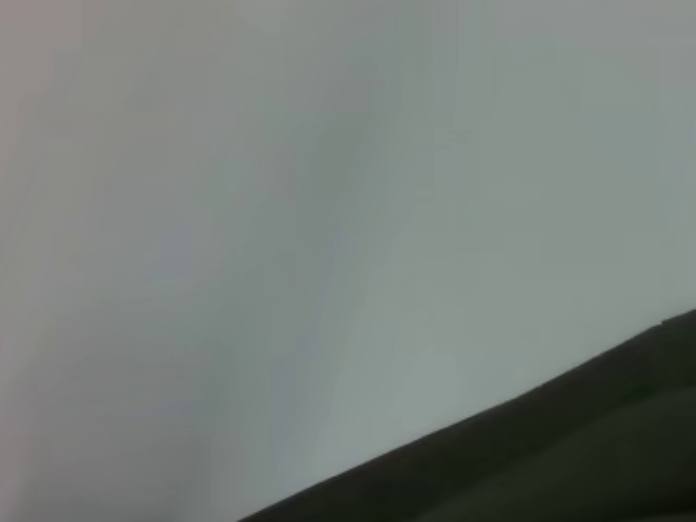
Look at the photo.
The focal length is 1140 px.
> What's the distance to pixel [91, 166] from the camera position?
approximately 15.8 in
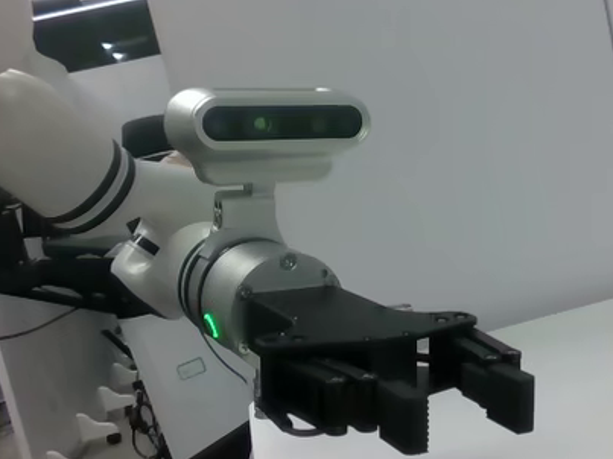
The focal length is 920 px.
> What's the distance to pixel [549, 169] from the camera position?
approximately 34.2 in
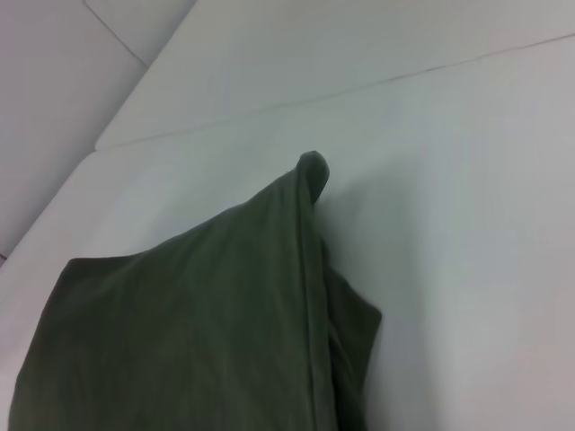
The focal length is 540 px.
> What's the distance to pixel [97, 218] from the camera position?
approximately 26.2 in
